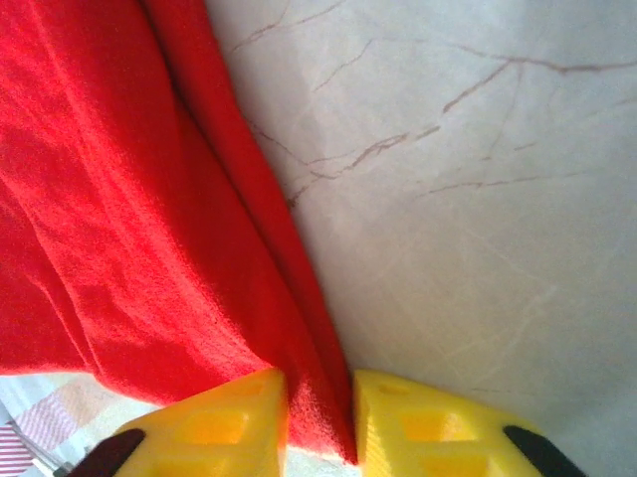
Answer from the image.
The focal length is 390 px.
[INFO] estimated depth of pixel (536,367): 63 millimeters.
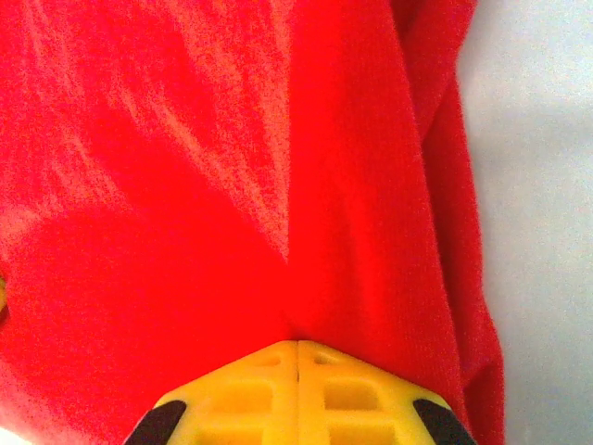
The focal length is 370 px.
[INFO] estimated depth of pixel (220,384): 70 millimeters.
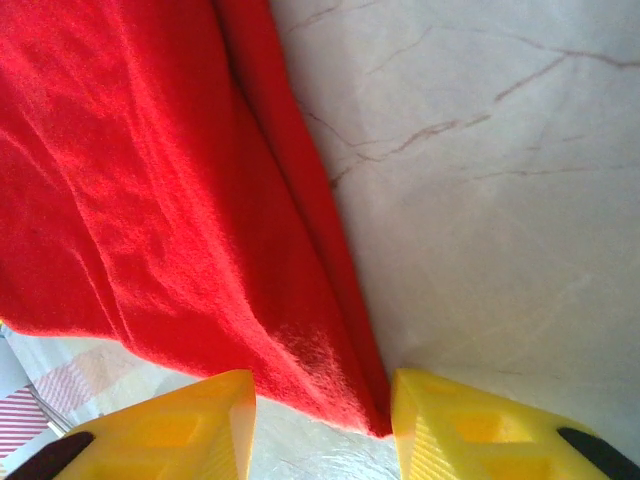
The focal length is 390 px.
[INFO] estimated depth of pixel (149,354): 145 millimeters.
